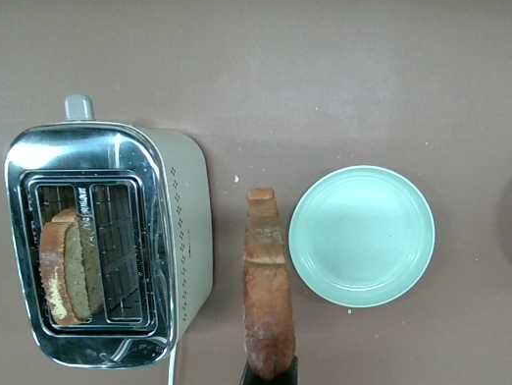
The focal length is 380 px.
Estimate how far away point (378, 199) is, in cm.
51.9
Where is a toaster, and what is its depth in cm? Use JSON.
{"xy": [179, 247], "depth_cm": 38.5}
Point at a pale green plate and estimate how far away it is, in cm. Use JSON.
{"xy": [362, 237], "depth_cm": 53.3}
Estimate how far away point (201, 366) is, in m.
0.59
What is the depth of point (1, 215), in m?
0.55
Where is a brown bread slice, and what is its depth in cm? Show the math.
Location: (269, 284)
Edges: (244, 285), (290, 282)
Apparent span = sqrt((290 - 244)^2 + (285 - 282)^2) = 46 px
Actual span ≈ 1.8 cm
Distance = focal length * actual span / apparent span = 380 * 1.8 / 46 = 14.9 cm
